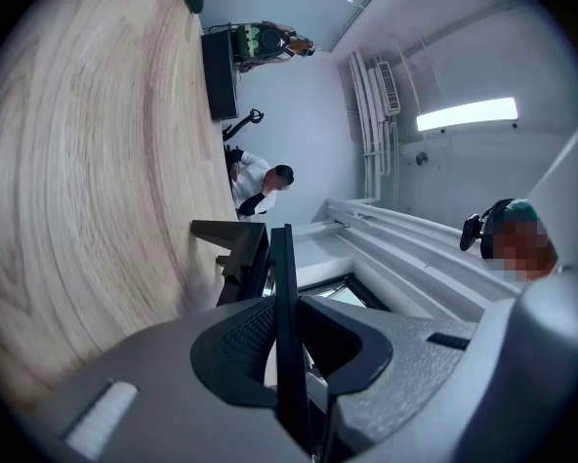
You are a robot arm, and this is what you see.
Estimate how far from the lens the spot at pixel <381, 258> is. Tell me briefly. Depth: 1.47 m.
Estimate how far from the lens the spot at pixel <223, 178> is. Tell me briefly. Depth: 0.38 m.
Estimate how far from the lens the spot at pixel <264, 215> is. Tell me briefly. Depth: 2.43 m.
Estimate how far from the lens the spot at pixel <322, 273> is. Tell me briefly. Depth: 1.63 m.
